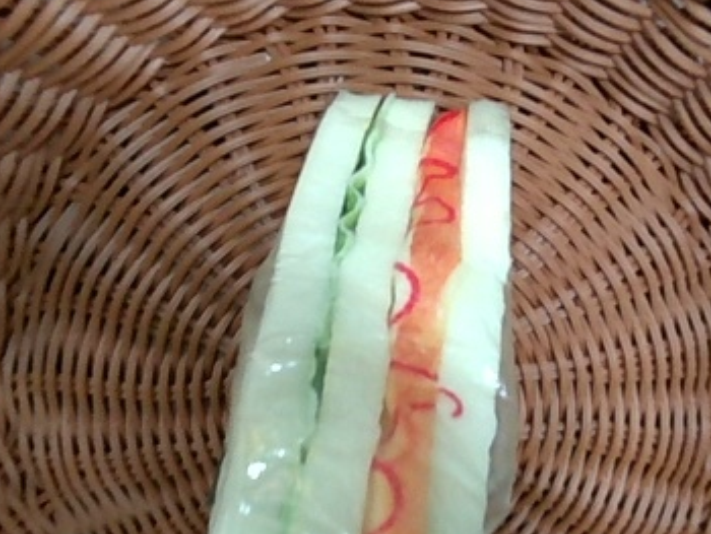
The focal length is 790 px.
(1) What distance separates the spot at <68, 45> from the camera?
Solution: ~197 millimeters.
(2) The spot at <114, 230> from the spot at <486, 277>, distance?
Solution: ~116 millimeters.
(3) In this picture, how far from the camera is the spot at <236, 232>?
Solution: ~226 millimeters.
(4) Can you tell me whether the spot at <340, 264> or the spot at <533, 409> is closer to the camera?
Solution: The spot at <340, 264>.
